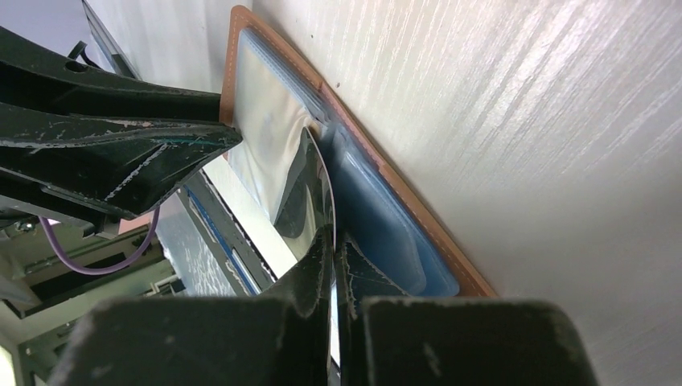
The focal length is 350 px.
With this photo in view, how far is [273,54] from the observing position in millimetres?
145

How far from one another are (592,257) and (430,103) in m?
0.055

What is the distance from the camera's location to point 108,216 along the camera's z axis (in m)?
0.198

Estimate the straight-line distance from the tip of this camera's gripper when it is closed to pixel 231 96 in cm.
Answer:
9.2

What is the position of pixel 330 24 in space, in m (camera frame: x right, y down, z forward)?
(-0.003, -0.060, 0.122)

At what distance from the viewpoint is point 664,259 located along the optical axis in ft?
0.222

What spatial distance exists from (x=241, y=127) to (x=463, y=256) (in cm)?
13.1

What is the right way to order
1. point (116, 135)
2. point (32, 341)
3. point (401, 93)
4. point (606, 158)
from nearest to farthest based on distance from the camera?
point (606, 158), point (401, 93), point (116, 135), point (32, 341)

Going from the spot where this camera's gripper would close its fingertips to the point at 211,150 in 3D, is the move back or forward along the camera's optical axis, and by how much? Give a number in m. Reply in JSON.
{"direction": "forward", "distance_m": 0.036}

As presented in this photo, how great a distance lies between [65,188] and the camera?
0.556ft

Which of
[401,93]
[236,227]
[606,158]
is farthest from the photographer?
[236,227]

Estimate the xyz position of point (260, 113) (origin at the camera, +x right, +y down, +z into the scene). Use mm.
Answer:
(-37, -38, 163)

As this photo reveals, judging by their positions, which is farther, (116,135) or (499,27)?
(116,135)

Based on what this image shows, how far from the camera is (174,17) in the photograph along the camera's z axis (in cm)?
24.7

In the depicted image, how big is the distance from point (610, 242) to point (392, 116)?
0.220 ft

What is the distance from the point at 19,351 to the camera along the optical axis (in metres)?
4.017

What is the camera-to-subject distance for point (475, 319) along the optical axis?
0.106 feet

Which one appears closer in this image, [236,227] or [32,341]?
[236,227]

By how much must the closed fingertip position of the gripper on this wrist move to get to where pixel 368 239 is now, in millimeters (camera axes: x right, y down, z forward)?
(13, 0, -19)

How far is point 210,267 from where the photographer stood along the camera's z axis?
447 millimetres

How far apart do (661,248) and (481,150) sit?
0.136ft

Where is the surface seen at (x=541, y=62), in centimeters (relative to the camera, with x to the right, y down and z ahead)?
(4.3, -2.8, 7.3)

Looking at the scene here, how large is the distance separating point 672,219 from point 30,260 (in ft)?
18.854

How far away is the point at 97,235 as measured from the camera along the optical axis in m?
0.202

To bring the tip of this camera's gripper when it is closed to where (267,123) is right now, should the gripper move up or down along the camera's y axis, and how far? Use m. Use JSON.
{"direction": "up", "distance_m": 0.050}

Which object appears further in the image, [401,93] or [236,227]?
[236,227]
